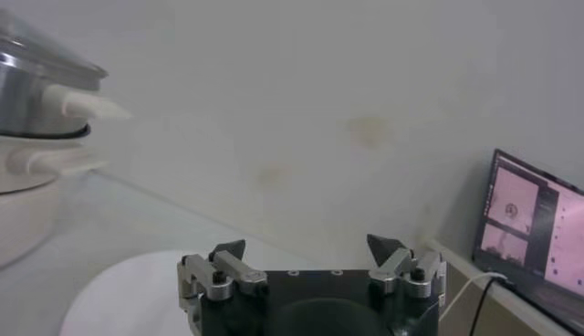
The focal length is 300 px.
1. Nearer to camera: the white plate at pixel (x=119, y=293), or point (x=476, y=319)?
white plate at pixel (x=119, y=293)
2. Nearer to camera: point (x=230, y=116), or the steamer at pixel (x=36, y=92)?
steamer at pixel (x=36, y=92)
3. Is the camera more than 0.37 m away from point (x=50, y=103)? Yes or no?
No.
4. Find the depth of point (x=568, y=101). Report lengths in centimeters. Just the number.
68.5
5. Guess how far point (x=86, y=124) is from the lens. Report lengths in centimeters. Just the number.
34.7
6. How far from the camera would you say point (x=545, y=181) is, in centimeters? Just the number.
67.2
